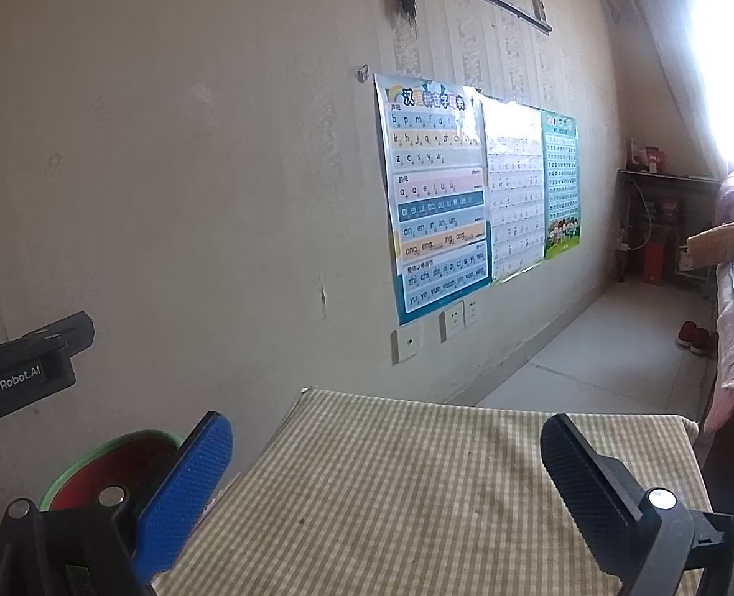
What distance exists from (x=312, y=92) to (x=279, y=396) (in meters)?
0.59

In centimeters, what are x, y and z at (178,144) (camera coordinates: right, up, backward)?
(-29.2, 23.9, -50.6)

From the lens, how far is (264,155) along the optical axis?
60.5 centimetres

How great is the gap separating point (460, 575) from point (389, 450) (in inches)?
7.28

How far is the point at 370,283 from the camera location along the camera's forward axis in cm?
83.1

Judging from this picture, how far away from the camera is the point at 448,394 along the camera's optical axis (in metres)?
1.14

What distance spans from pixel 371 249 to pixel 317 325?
197 mm

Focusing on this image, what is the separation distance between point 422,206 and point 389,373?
0.41 meters

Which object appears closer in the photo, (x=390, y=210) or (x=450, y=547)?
(x=450, y=547)

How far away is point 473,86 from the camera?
0.88 m

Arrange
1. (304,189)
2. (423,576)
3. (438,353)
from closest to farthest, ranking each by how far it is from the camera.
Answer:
(423,576)
(304,189)
(438,353)

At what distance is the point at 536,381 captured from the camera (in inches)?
48.60

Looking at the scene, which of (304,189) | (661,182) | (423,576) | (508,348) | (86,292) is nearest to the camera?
(423,576)

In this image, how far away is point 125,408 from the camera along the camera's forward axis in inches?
21.35

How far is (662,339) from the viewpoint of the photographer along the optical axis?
1308 millimetres

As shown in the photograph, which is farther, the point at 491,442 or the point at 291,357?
the point at 291,357

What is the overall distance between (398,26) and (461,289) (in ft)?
2.34

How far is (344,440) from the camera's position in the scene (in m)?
0.44

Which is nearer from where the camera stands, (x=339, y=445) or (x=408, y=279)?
(x=339, y=445)

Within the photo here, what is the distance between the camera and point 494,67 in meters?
0.92

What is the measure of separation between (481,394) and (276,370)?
0.75 m

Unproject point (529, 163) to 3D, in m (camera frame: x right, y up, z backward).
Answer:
(0.536, 0.457, -1.141)

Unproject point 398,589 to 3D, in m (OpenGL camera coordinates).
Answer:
(0.023, -0.239, -0.246)
